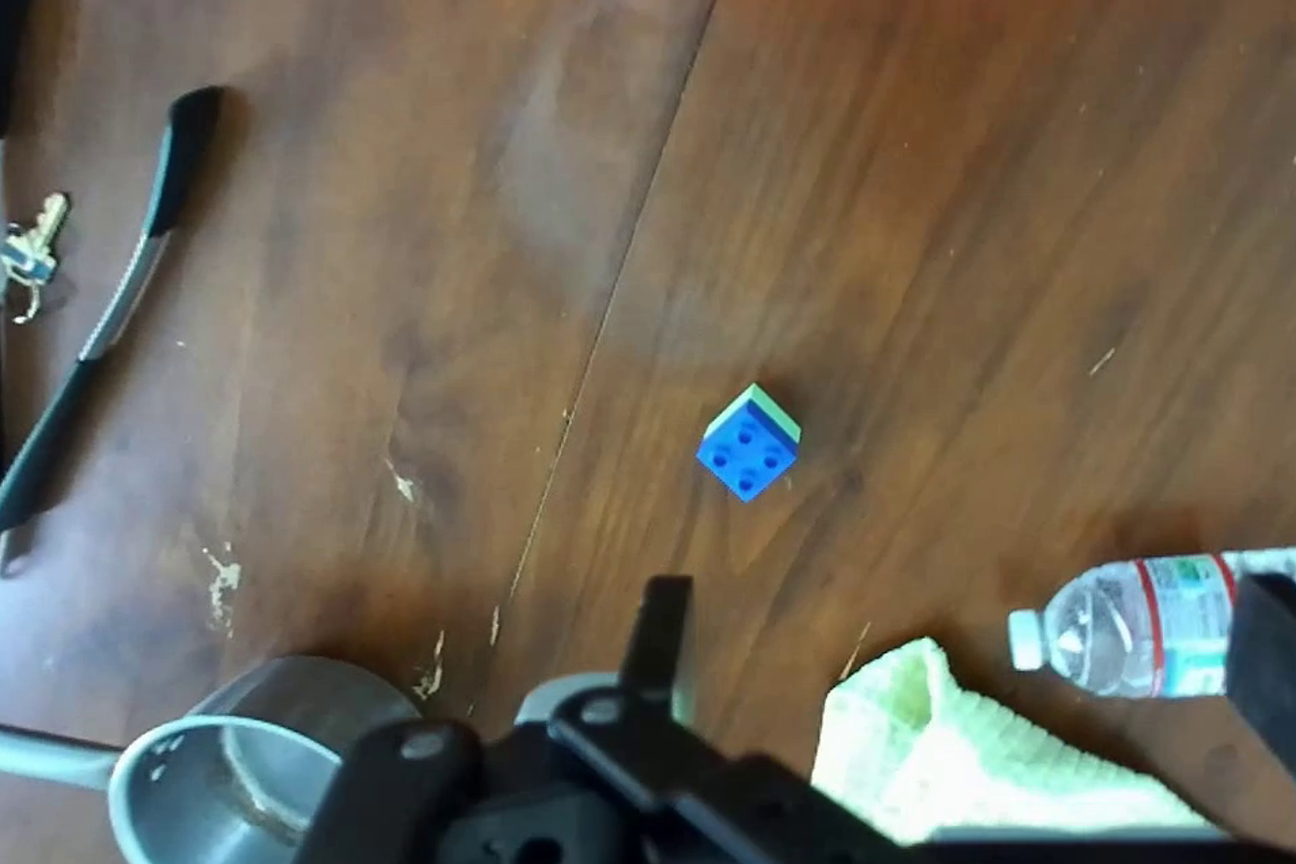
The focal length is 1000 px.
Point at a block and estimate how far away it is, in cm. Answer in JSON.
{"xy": [750, 450], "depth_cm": 44.5}
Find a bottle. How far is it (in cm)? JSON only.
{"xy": [1185, 621], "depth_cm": 43.9}
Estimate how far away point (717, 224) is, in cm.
44.7
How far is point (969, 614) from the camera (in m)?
0.515
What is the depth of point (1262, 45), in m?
0.398
